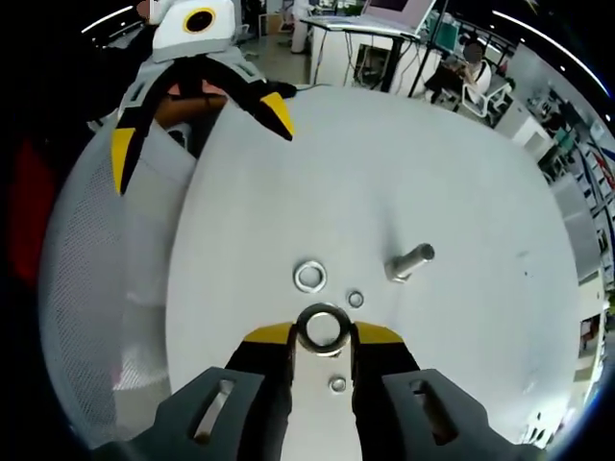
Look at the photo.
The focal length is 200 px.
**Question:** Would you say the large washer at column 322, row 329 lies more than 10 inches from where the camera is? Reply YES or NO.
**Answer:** NO

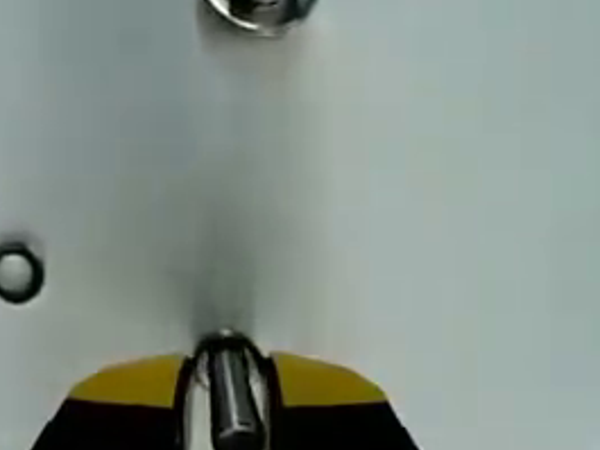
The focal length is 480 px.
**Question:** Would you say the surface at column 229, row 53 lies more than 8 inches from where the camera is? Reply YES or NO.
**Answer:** NO

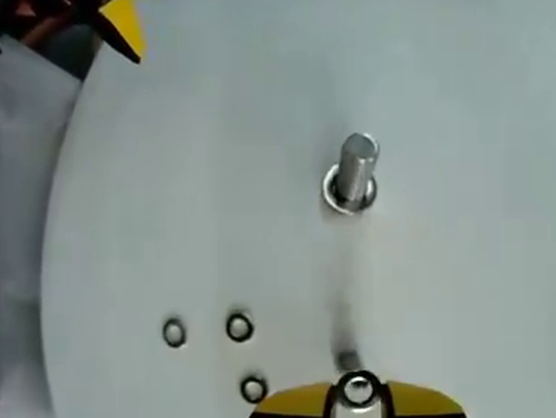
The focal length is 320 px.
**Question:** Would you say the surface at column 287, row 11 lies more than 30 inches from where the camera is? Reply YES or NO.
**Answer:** NO

